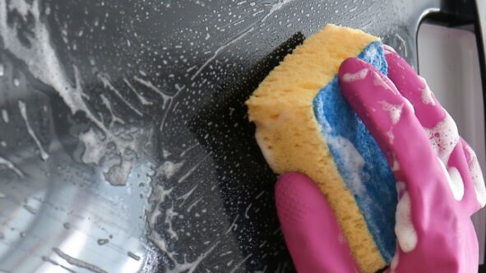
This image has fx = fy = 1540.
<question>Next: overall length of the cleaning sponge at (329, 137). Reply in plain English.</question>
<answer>The real-world length of the cleaning sponge at (329, 137) comes to approximately 10.5 centimetres.</answer>
